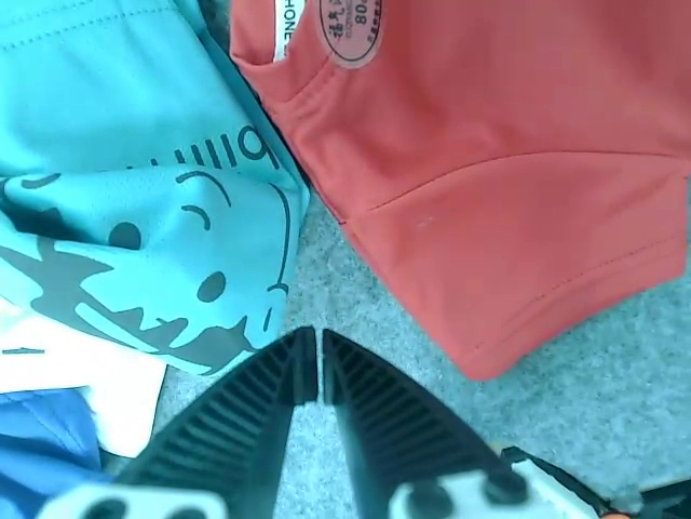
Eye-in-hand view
The distance between the camera and the spot at pixel 239,137 comes out to 18.0cm.
Along the camera's viewing axis, the spot at pixel 566,101 is 17.6cm out.
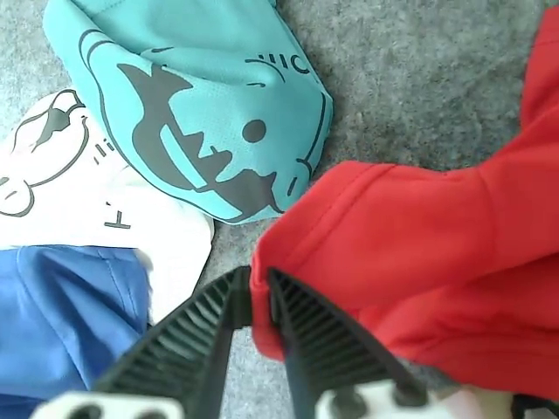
The distance between the camera and the spot at pixel 62,173 comes out to 24.4cm.
Along the camera's viewing axis, the spot at pixel 73,341 is 22.2cm out.
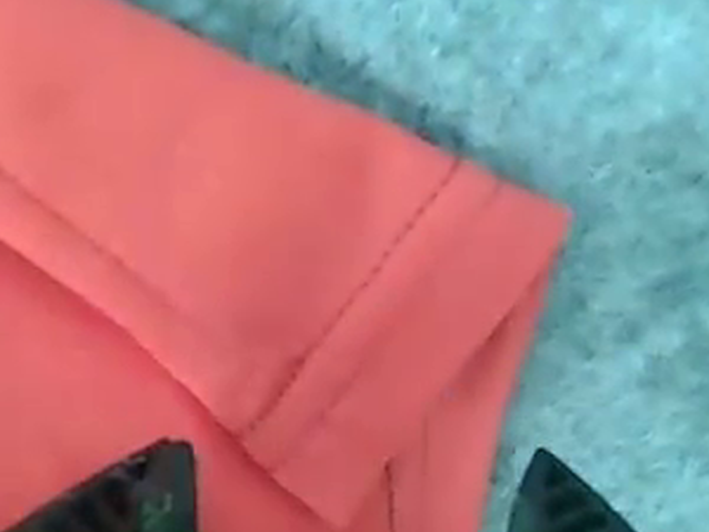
The distance between the camera and the spot at pixel 419,476 comes out to 15.5cm.
Along the camera's viewing axis, the spot at pixel 142,112 is 13.1cm out.
